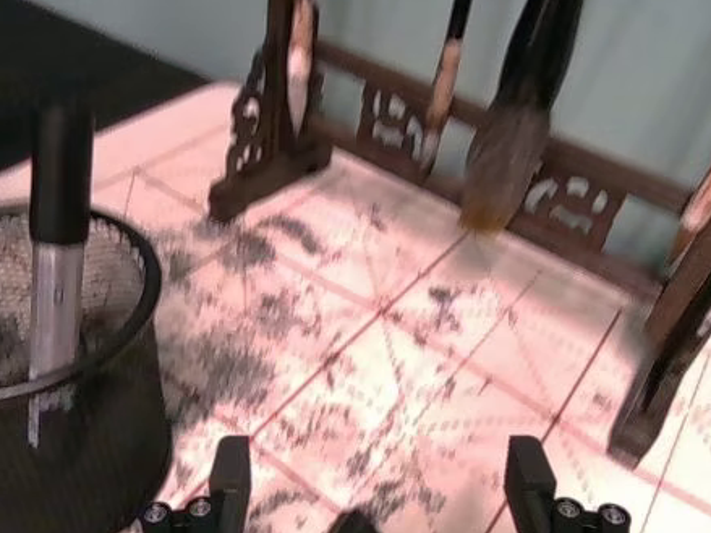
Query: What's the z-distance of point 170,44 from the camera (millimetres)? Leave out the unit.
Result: 550
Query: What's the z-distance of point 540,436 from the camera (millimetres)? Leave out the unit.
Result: 288
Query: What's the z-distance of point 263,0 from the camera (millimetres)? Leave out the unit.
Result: 476
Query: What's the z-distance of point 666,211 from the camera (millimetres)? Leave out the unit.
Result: 265
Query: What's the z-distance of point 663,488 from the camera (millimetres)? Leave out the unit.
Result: 276
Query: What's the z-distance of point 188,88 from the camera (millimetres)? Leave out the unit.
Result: 513
